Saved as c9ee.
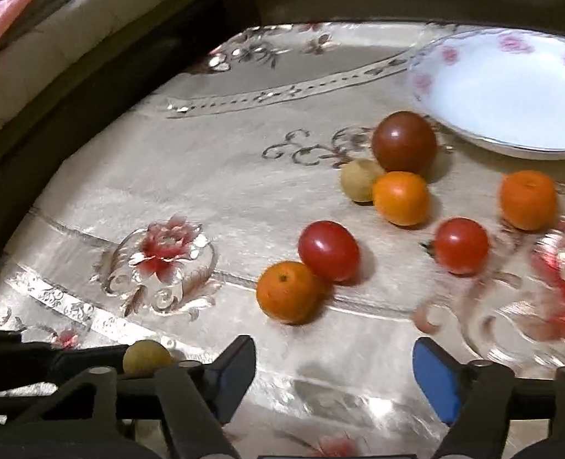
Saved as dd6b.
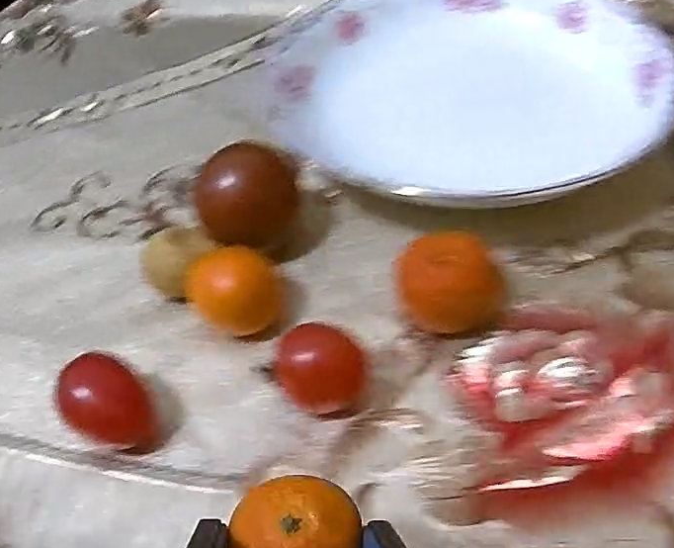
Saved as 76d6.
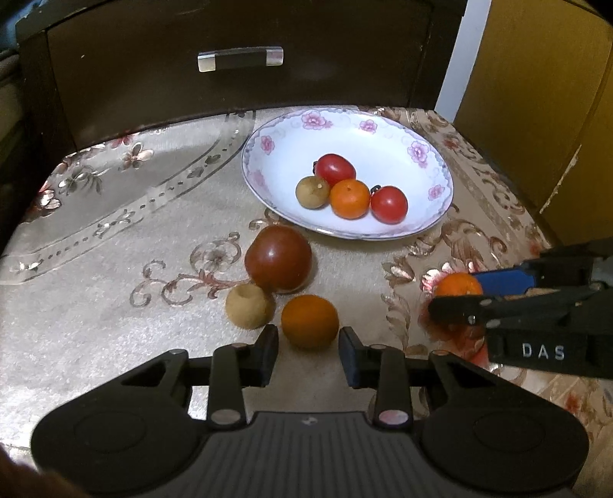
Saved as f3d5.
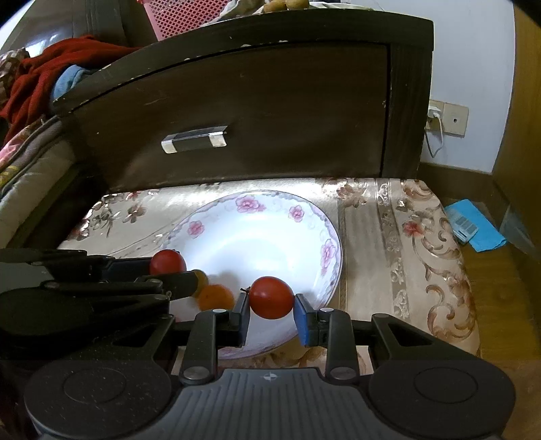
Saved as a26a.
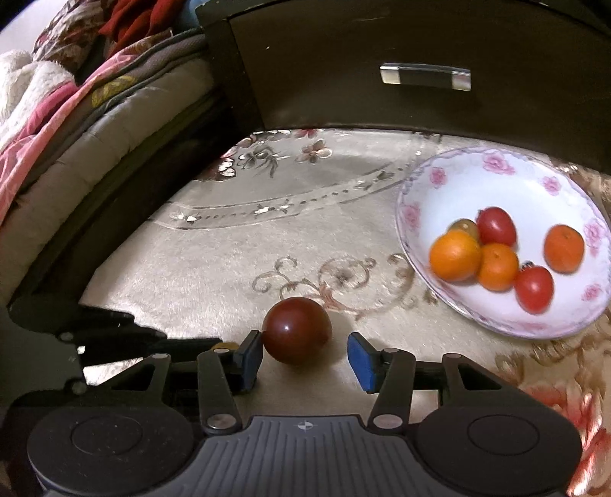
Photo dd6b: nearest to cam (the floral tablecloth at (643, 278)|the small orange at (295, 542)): small orange
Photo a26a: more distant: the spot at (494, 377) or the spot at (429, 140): spot at (429, 140)
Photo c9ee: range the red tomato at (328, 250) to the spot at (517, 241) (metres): 0.104
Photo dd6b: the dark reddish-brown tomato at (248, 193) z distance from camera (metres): 0.258
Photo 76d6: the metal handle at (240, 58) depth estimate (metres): 0.227
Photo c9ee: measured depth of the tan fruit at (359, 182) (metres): 0.232
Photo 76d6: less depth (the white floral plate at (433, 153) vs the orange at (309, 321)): orange
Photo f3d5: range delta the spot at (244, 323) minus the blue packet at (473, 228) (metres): -0.431
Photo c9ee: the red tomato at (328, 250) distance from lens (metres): 0.199
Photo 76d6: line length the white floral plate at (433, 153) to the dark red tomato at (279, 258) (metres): 0.184
